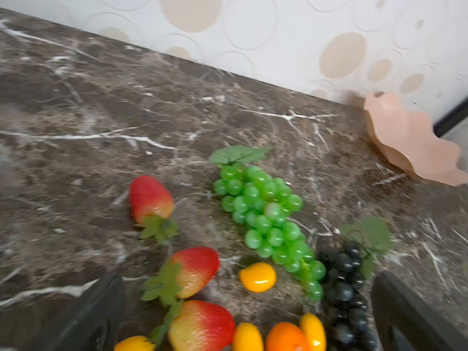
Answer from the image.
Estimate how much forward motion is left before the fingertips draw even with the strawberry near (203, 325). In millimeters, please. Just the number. 66
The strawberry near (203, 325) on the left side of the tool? yep
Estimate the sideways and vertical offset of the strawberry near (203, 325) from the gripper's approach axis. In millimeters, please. 35 left, then 136 down
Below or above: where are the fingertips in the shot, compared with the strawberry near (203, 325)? above
